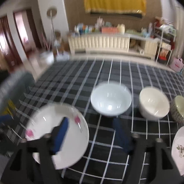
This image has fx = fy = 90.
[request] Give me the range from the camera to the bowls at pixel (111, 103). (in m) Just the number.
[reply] 0.266
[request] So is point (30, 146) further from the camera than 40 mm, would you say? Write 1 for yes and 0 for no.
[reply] 1
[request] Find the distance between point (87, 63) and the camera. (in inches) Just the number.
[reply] 18.7
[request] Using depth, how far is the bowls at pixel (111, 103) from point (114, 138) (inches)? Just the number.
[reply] 4.3
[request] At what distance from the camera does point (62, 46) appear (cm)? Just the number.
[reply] 159.3
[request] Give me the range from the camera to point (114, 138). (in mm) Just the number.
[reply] 205
